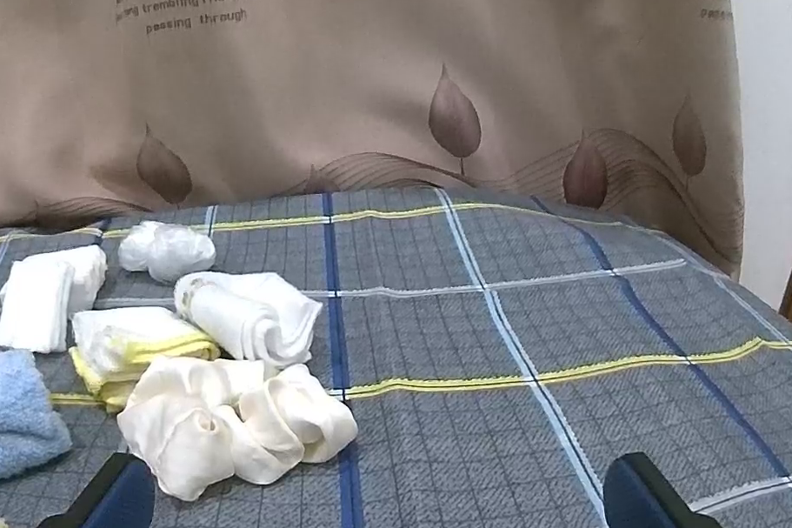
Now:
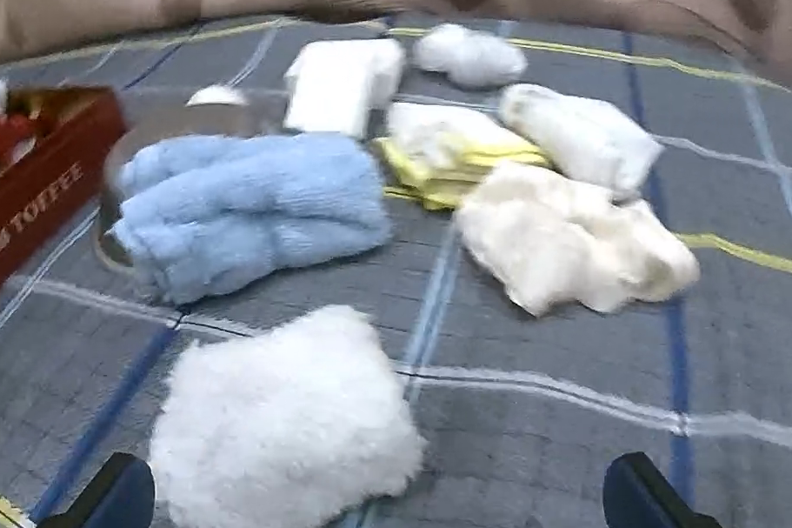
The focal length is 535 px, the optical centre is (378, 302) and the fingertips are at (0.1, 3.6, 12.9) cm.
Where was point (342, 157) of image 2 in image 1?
[15, 373]
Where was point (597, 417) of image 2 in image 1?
out of view
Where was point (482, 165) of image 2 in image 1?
[146, 363]
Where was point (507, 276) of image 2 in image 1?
[155, 469]
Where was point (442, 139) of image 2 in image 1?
[107, 344]
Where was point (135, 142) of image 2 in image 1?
out of view
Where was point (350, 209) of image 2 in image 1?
[22, 421]
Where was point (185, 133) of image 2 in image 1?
out of view
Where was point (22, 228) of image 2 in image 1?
out of view
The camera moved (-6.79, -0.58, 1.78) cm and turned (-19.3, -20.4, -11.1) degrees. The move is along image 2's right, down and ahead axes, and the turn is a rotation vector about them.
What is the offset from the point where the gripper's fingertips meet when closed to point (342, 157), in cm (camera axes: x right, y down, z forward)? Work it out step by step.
In image 1: (15, 373)
Lens distortion: too large to triangulate
Depth ≈ 21.9 cm
Right of the camera ≈ -1.5 cm
Down from the camera ≈ -6.1 cm
Offset = (right, down, depth) - fingertips = (-1.5, -6.1, 21.9) - (0.1, 3.6, 12.9) = (-1.6, -9.7, 9.0) cm
Between the fingers? no
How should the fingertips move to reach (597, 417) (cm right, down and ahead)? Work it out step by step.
In image 1: out of view, so can't triangulate
Depth ≈ 17.3 cm
Right of the camera ≈ 7.7 cm
Down from the camera ≈ 4.0 cm
Offset = (right, down, depth) - fingertips = (7.7, 4.0, 17.3) - (0.1, 3.6, 12.9) = (7.6, 0.4, 4.4) cm
Between the fingers? no
